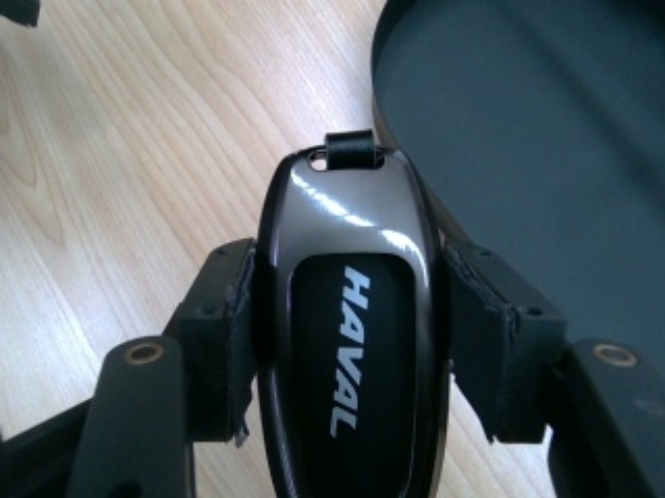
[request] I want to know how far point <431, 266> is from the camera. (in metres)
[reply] 0.082 metres.
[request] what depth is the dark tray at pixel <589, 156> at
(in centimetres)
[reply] 21.9 centimetres.
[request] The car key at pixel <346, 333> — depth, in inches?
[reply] 3.2 inches.
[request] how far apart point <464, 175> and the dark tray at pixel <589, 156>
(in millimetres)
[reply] 58 millimetres.
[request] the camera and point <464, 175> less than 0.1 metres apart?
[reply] No.
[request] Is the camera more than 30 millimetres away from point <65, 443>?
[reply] Yes.
